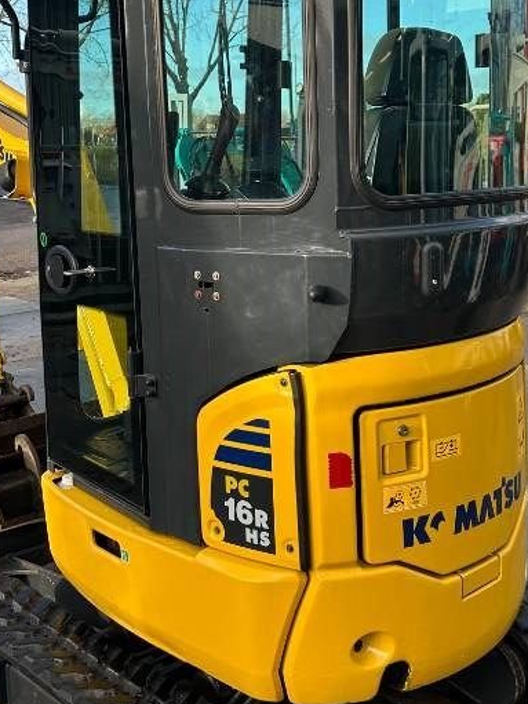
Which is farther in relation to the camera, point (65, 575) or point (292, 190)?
point (65, 575)

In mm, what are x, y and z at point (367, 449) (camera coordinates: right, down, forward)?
(241, 226, 2362)

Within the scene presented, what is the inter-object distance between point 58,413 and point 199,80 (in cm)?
129

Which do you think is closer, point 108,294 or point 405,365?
point 405,365

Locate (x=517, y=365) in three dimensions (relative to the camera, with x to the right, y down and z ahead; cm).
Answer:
(70, 4, 280)

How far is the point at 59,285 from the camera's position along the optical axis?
2.97m

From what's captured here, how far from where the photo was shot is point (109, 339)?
286cm

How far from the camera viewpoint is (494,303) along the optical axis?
102 inches

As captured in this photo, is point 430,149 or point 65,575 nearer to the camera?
point 430,149

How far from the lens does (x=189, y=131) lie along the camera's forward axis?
7.98 ft

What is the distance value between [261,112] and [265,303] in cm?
44

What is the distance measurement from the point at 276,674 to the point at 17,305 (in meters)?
9.88

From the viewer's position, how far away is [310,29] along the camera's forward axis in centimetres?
219

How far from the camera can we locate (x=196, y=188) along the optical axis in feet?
8.02

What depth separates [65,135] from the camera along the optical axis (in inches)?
115

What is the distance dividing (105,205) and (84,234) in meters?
0.16

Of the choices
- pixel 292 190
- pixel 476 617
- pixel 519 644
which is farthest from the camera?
pixel 519 644

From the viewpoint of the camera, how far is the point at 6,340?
9.69 m

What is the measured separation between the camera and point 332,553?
238 centimetres

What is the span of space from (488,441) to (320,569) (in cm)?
58

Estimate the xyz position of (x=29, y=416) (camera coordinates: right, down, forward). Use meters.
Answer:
(-1.04, 0.28, 4.56)

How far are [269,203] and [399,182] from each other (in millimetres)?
300

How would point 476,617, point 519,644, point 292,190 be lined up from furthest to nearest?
point 519,644 → point 476,617 → point 292,190
